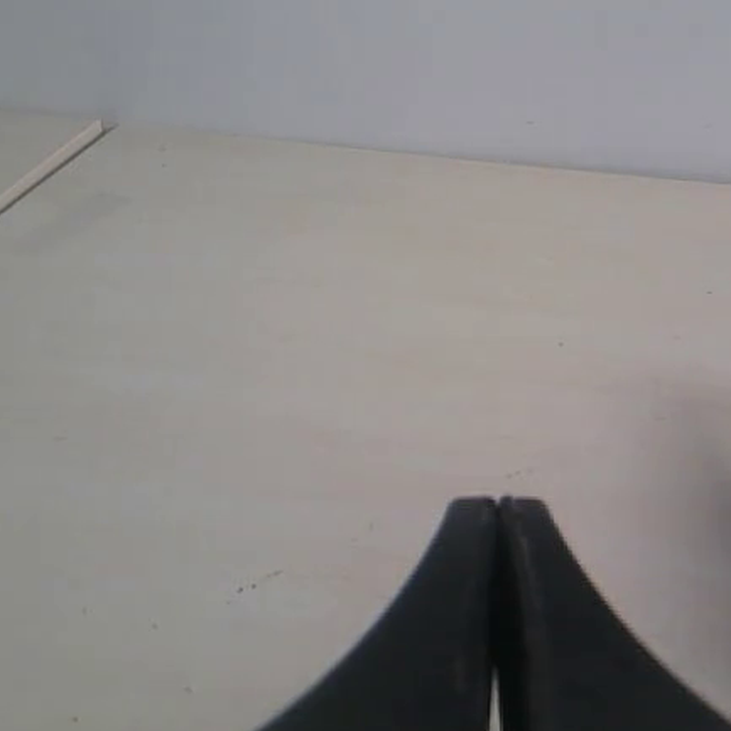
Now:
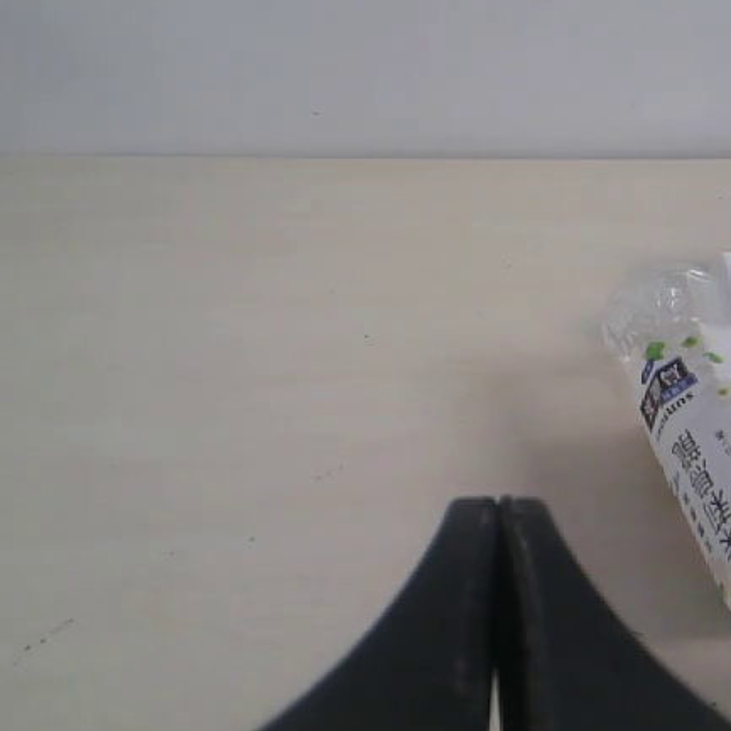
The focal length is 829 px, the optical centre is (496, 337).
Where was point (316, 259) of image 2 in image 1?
[519, 271]
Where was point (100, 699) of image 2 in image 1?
[299, 658]
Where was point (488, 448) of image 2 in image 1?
[676, 479]
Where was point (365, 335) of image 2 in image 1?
[561, 350]
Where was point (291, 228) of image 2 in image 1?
[498, 240]
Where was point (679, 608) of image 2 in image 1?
out of view
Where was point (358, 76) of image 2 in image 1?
[577, 98]
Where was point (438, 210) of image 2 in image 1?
[641, 233]
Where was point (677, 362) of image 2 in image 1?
out of view
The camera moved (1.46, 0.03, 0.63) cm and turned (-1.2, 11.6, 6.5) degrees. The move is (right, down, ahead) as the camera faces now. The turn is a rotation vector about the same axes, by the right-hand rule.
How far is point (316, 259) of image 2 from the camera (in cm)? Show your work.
Match in image 1: (519, 271)
Lens distortion: small
With the camera's turn undone = (519, 271) rotated by (1.2, -11.6, -6.5) degrees = (341, 260)
Shift in x = 341 − 316 = 25 px
Pixels from centre = 341 − 496 = -155 px
Depth = (focal length × move right − pixels from centre × move ahead) / shift = (829 × 1.46 − (-155) × 0.63) / 25 = (1210.34 − (-97.65)) / 25 = 1307.99 / 25 = 52.3 cm
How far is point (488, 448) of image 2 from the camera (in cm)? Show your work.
Match in image 1: (676, 479)
Lens distortion: small
With the camera's turn undone = (676, 479) rotated by (1.2, -11.6, -6.5) degrees = (519, 447)
Shift in x = 519 − 488 = 31 px
Pixels from centre = 519 − 496 = 23 px
Depth = (focal length × move right − pixels from centre × move ahead) / shift = (829 × 1.46 − 23 × 0.63) / 31 = (1210.34 − 14.49) / 31 = 1195.85 / 31 = 38.6 cm
